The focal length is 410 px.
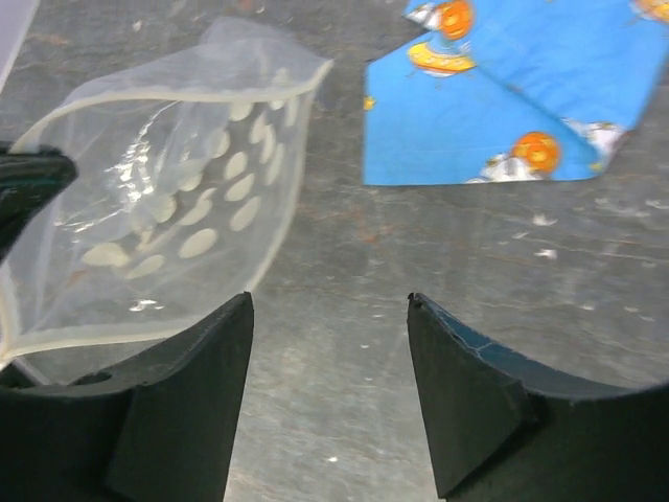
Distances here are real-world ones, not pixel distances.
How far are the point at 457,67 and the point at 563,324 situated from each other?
21.0 centimetres

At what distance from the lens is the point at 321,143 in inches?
13.90

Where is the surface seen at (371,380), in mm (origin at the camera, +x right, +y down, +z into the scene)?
(30, 103, 328)

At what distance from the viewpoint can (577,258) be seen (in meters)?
0.290

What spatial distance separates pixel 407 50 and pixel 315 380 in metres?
0.281

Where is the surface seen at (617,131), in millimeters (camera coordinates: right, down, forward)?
(191, -82, 272)

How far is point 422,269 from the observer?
321 millimetres

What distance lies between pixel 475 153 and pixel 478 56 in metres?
0.075

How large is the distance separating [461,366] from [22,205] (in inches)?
6.98

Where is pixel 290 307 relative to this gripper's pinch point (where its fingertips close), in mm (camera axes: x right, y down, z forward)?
(-36, 31, 202)

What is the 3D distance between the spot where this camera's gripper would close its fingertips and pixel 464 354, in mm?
68

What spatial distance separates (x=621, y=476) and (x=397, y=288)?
28.2cm

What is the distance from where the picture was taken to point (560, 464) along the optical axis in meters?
0.056

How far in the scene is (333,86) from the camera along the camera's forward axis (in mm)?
353

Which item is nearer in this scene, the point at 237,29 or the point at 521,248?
the point at 521,248

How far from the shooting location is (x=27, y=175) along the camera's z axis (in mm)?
157

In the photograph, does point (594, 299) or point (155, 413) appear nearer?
point (155, 413)

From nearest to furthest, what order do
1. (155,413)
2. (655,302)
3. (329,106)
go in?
(155,413)
(655,302)
(329,106)

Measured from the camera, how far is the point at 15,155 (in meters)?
0.156

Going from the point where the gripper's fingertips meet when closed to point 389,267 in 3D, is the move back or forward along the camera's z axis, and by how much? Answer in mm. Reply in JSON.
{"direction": "forward", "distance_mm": 180}

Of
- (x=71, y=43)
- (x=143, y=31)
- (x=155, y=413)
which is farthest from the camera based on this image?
(x=71, y=43)

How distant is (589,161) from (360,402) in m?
0.249

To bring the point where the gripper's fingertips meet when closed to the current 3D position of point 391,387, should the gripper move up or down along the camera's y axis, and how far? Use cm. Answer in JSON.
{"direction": "down", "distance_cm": 9.0}

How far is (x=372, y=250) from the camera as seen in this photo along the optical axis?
1.096 ft

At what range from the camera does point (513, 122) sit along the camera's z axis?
11.98 inches

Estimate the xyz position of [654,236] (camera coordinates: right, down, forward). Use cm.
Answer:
(22.0, -1.1, 27.7)
